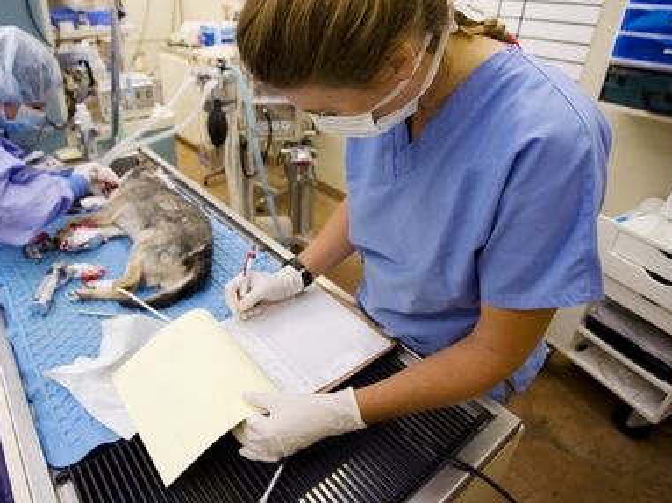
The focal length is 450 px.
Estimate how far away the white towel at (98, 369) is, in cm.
81.0
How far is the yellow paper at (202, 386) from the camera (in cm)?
72.1
